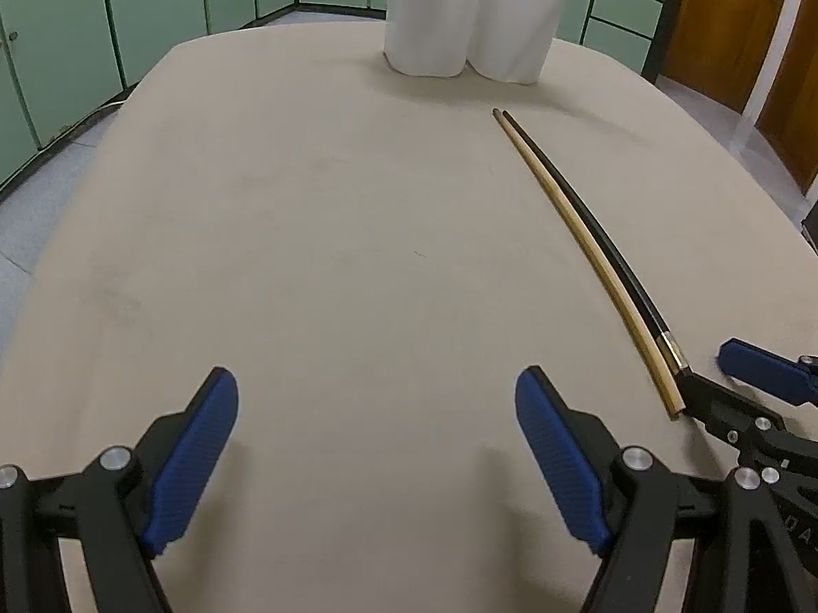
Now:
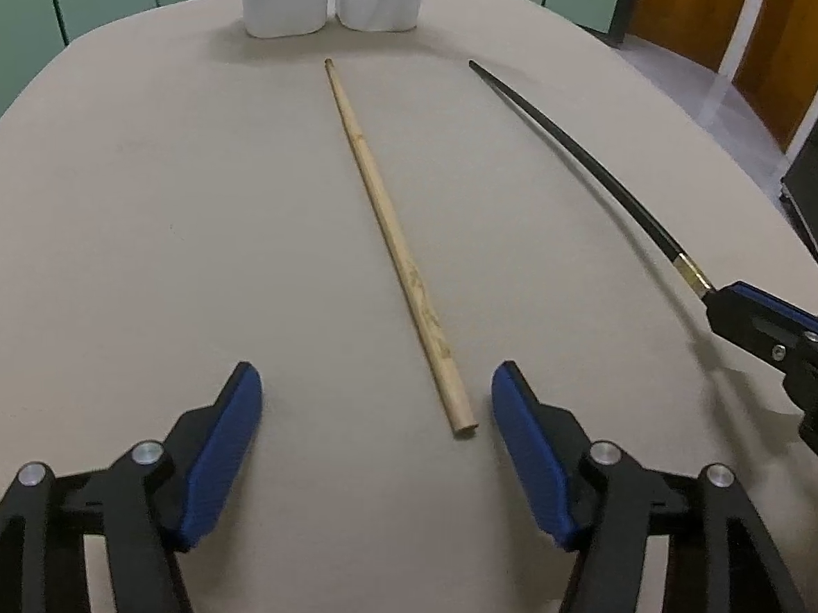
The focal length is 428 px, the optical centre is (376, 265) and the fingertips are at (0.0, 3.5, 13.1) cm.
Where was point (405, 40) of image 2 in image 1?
[535, 94]
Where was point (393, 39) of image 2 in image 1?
[524, 92]
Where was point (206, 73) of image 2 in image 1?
[377, 106]
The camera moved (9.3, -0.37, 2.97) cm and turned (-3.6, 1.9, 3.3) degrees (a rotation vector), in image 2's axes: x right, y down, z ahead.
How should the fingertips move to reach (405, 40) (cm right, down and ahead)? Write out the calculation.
Match in image 1: (535, 94)
Lens distortion: too large to triangulate
Depth ≈ 27.9 cm
Right of the camera ≈ 2.1 cm
Down from the camera ≈ -16.3 cm
Offset = (right, down, depth) − fingertips = (2.1, -16.3, 27.9) − (0.0, 3.5, 13.1) = (2.1, -19.8, 14.8) cm
Would the fingertips close on that exact spot? no
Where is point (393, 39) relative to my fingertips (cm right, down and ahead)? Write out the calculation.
Match in image 1: (524, 92)
Lens distortion: too large to triangulate
Depth ≈ 27.8 cm
Right of the camera ≈ 1.2 cm
Down from the camera ≈ -16.3 cm
Offset = (right, down, depth) − fingertips = (1.2, -16.3, 27.8) − (0.0, 3.5, 13.1) = (1.2, -19.8, 14.7) cm
Would the fingertips close on that exact spot? no
